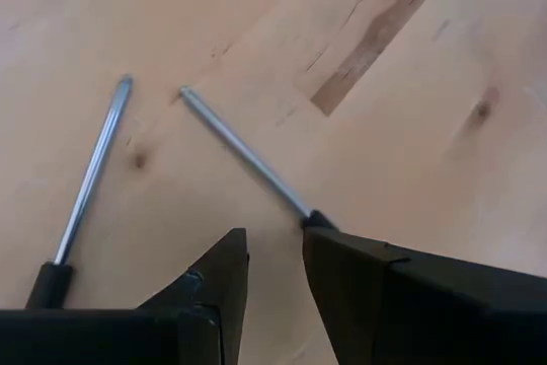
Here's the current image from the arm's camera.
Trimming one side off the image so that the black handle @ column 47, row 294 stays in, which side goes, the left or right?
right
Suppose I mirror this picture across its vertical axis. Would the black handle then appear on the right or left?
right
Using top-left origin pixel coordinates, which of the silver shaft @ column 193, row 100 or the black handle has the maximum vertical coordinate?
the black handle
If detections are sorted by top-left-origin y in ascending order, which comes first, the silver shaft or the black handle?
the silver shaft
